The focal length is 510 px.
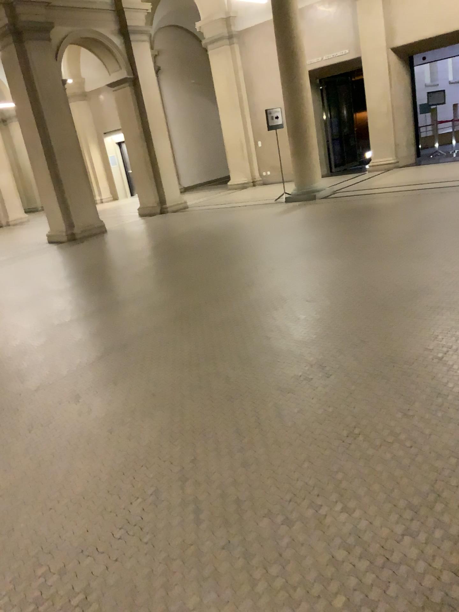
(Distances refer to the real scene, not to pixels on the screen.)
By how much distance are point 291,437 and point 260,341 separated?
122 centimetres

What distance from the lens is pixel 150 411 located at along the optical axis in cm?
286

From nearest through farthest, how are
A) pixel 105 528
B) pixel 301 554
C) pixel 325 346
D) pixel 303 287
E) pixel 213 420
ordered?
pixel 301 554 → pixel 105 528 → pixel 213 420 → pixel 325 346 → pixel 303 287

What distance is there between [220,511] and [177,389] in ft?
3.77

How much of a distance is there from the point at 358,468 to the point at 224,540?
0.62 metres

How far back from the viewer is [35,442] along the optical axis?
9.08ft

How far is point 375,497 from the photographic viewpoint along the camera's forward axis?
190 centimetres

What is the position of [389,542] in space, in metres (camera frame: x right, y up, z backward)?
(0.53, -0.81, -1.69)

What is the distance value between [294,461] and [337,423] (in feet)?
1.10

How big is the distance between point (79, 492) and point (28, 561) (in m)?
0.38

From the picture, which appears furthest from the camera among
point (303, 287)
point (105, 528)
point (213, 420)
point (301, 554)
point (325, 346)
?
point (303, 287)

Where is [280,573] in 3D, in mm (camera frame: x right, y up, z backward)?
(166, -888, -1653)

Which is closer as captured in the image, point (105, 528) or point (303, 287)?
point (105, 528)

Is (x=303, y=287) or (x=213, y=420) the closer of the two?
(x=213, y=420)

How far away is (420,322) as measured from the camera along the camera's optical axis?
3334 millimetres

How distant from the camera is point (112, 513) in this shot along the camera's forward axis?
6.83 ft

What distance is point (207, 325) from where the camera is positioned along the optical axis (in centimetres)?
405

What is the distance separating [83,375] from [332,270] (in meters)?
2.54

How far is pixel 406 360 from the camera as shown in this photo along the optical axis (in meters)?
2.87

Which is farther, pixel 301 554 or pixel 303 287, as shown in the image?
pixel 303 287

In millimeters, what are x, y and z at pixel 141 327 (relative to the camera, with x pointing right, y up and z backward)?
(-735, -238, -4297)

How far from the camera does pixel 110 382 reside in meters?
3.35

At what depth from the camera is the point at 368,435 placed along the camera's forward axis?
2273mm
